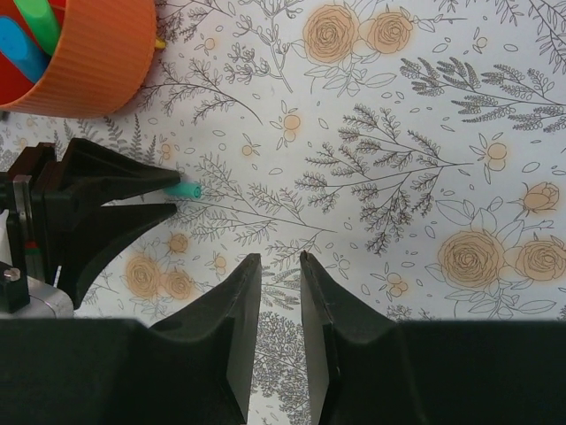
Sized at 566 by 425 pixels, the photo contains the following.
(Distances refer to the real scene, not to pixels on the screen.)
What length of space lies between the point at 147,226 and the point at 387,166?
0.183 m

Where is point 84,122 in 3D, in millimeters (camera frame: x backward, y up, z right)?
(-330, 90, -191)

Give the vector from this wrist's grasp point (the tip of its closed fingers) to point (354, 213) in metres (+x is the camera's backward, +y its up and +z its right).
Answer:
(-0.105, 0.021, 0.053)

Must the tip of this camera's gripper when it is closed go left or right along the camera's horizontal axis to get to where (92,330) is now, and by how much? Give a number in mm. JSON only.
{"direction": "left", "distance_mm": 17}

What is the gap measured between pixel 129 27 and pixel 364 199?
204mm

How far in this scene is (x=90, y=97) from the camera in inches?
9.83

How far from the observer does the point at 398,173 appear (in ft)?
0.787

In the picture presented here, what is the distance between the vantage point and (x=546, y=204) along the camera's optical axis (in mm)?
212

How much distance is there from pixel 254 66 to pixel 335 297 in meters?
0.221

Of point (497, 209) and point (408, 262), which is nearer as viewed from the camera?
point (497, 209)

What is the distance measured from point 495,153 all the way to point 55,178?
0.876 ft

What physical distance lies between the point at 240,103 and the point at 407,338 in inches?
10.40

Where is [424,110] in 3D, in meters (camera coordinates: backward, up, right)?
(-0.229, 0.070, 0.094)

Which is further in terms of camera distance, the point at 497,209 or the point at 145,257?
the point at 145,257

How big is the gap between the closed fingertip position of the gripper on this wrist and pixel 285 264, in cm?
13.1

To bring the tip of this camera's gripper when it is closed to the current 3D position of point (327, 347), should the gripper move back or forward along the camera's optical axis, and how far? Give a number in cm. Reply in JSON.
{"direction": "back", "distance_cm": 8.5}

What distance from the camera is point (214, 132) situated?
284 millimetres

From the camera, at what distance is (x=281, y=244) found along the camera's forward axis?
0.909 feet

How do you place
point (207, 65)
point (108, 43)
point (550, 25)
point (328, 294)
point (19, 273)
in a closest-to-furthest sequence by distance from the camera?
point (328, 294), point (19, 273), point (550, 25), point (108, 43), point (207, 65)

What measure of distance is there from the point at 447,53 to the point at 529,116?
0.206 ft

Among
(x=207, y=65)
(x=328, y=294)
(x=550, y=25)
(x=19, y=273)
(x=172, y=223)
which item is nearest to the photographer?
(x=328, y=294)

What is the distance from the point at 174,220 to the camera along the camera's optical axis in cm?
30.9

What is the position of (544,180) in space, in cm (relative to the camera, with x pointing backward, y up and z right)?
(-21.1, 2.2, 16.0)

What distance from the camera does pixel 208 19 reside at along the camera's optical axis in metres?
0.273

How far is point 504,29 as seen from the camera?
0.208 meters

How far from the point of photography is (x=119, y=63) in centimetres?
24.5

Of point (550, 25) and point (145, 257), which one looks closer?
point (550, 25)
